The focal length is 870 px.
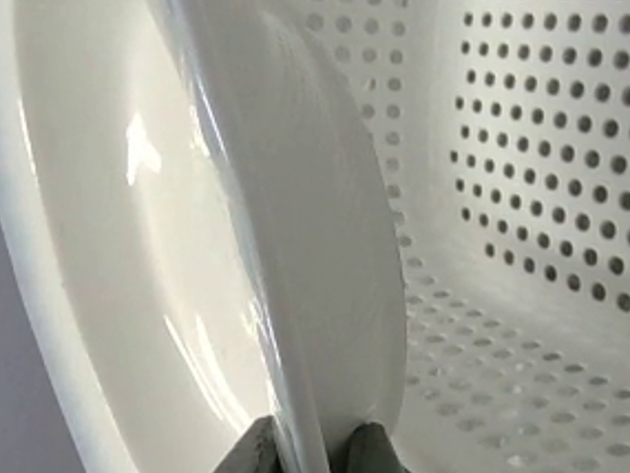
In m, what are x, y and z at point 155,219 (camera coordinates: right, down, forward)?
(-0.045, -0.004, 0.251)

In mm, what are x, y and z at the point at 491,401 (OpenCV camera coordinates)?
(54, 51, 262)

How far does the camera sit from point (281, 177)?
0.128 metres

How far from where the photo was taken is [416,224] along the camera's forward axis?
0.368m

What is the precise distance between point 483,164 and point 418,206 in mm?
38

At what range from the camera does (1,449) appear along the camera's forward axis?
0.742 metres

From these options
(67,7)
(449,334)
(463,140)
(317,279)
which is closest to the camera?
(317,279)

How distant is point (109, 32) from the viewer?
219 mm

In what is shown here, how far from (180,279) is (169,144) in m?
0.039

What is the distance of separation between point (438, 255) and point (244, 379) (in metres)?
0.151

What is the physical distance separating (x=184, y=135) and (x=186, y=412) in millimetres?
76

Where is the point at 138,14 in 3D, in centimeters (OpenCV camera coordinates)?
(-4.2, -5.2, 21.3)

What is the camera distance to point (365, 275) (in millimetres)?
146

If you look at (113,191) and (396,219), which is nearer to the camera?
(113,191)

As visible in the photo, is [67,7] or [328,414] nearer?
[328,414]

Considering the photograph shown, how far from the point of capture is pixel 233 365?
23.7 centimetres

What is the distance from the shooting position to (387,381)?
0.147 meters

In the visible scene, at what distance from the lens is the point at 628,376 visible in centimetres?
26.7

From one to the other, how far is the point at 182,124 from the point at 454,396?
0.116 m

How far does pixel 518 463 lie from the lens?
0.752ft

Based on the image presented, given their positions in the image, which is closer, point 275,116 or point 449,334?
point 275,116

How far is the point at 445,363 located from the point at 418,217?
0.095m

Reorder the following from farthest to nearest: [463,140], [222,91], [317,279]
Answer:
[463,140] → [317,279] → [222,91]
